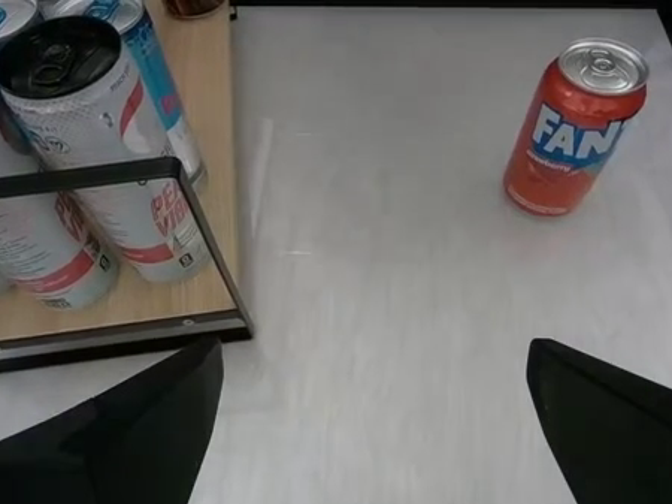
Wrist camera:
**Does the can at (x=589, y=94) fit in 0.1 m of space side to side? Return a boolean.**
true

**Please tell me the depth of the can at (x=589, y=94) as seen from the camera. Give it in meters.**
about 0.295 m

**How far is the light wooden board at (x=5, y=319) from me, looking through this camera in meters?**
about 0.312 m

